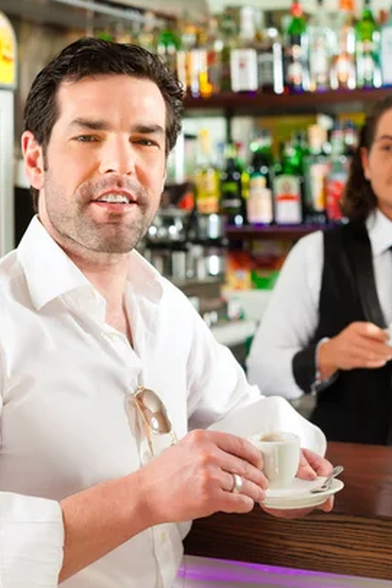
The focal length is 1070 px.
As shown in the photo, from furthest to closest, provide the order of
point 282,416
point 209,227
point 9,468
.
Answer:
point 209,227, point 282,416, point 9,468

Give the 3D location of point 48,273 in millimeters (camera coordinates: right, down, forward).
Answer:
(-207, -29, 1504)

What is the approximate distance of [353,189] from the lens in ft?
9.86

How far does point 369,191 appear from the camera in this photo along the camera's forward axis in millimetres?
2973

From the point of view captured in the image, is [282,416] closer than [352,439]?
Yes

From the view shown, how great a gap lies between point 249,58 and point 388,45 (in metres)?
0.69

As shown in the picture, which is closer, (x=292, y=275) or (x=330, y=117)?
(x=292, y=275)

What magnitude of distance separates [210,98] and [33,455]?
3792mm

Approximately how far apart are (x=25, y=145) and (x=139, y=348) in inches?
14.0

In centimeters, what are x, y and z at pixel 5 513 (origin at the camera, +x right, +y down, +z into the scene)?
(-23, 26, 129)

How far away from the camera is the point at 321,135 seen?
16.4ft

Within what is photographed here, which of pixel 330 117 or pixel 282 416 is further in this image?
pixel 330 117

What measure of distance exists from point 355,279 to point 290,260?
20 cm

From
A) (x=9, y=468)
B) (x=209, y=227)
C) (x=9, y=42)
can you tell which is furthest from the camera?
(x=209, y=227)

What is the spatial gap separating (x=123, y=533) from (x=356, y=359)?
130 centimetres

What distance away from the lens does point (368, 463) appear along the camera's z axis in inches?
83.6

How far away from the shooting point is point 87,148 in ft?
4.96

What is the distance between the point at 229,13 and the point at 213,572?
395cm

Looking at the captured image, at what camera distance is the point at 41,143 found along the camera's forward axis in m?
1.59

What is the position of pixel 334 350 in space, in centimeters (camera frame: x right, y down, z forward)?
(34, 14, 259)

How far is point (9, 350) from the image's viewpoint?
1.42m

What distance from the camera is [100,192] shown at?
1.50 meters

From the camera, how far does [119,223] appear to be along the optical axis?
1.51 meters
